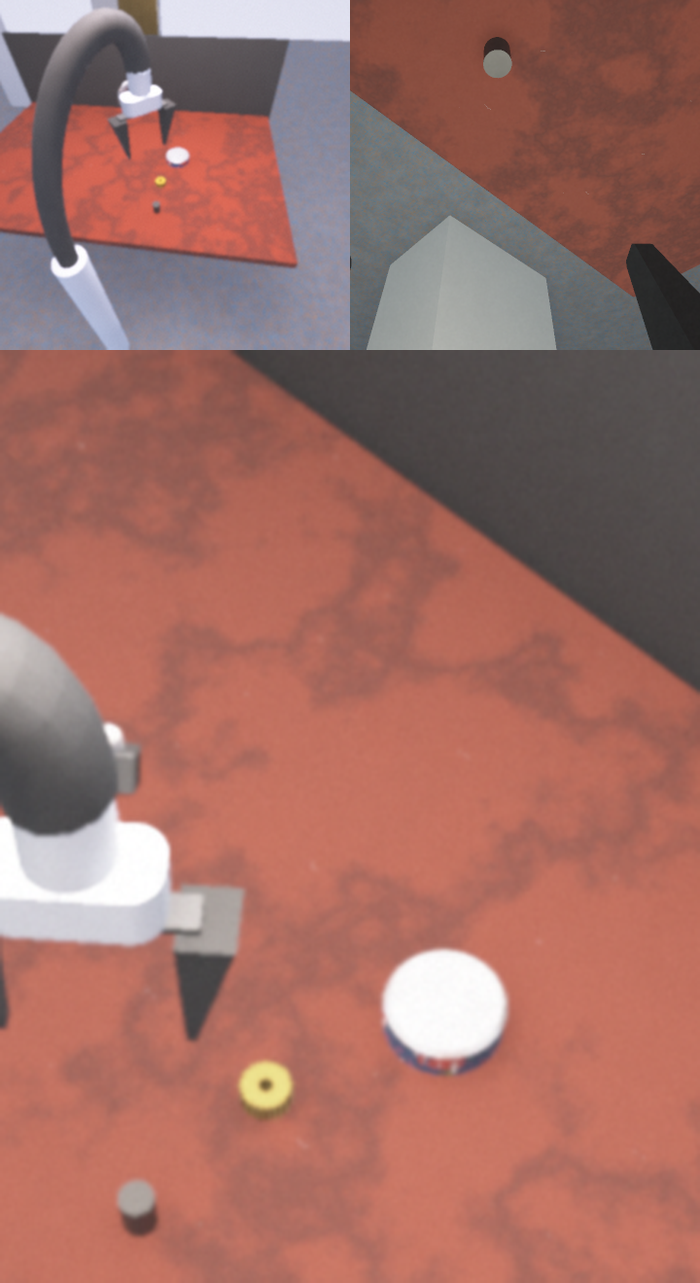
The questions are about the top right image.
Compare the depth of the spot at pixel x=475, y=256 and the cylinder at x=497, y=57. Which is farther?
The spot at pixel x=475, y=256 is the more distant one.

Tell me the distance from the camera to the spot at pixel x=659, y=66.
34 cm, roughly.

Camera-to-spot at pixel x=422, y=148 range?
Approximately 131 cm.

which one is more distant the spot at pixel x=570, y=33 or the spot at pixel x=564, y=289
The spot at pixel x=564, y=289 sits farther back.

